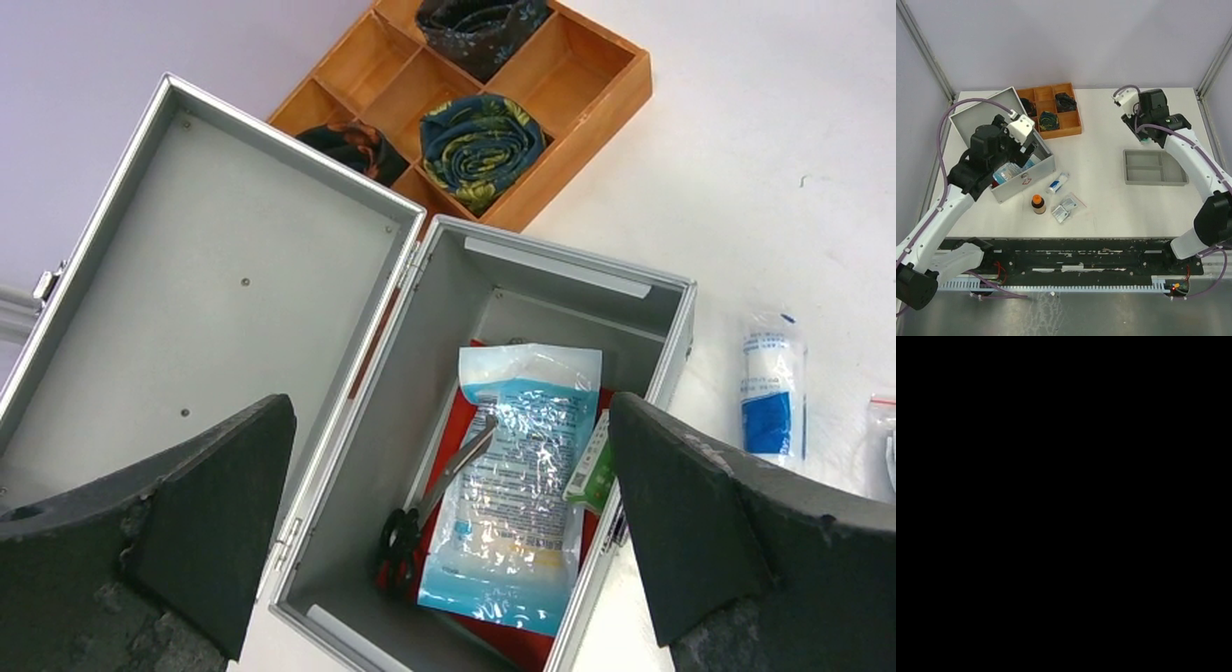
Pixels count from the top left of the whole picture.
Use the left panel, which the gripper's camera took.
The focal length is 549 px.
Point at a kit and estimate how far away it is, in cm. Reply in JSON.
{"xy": [561, 273], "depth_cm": 30.7}
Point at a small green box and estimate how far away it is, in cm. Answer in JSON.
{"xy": [595, 463], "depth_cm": 32.1}
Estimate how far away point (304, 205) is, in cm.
34.6
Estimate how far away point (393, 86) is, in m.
0.478
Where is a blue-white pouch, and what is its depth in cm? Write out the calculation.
Position in the image: (519, 496)
Edges: (490, 623), (539, 345)
Size in pixels = sqrt((539 - 490)^2 + (623 - 345)^2) = 282 px
Physical size: about 17.2 cm
Distance = focal length * physical size / size in pixels = 549 * 17.2 / 282 = 33.5 cm
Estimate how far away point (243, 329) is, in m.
0.334
